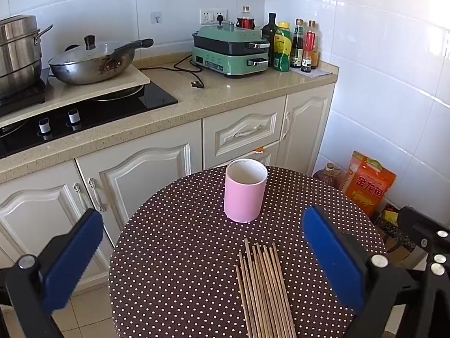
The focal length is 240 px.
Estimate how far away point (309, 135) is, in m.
1.185
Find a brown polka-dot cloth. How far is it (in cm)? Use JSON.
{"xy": [175, 297], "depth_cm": 34.0}
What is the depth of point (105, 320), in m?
0.800
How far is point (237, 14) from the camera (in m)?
1.261
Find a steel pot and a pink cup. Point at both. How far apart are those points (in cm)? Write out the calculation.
Steel pot: at (92, 64), depth ≈ 64.0 cm
Pink cup: at (247, 176), depth ≈ 48.6 cm
Offset across the image ≈ 51.3 cm
Depth offset = 64.0 - 48.6 = 15.4 cm
Total distance = √(offset across the image² + depth offset²) = √(51.3² + 15.4²) = 53.6 cm
